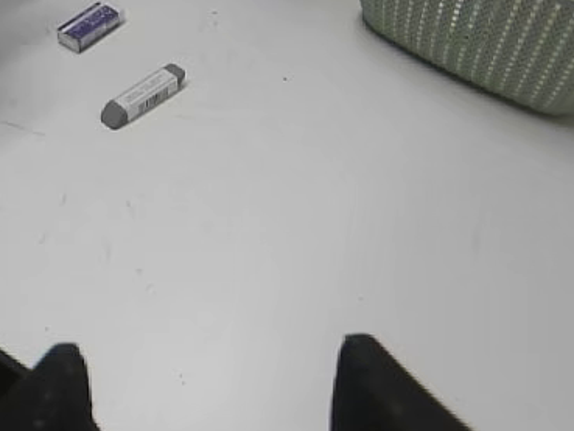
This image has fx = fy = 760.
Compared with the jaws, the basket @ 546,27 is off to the right.
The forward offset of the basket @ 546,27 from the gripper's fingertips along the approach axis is 35.2 centimetres.
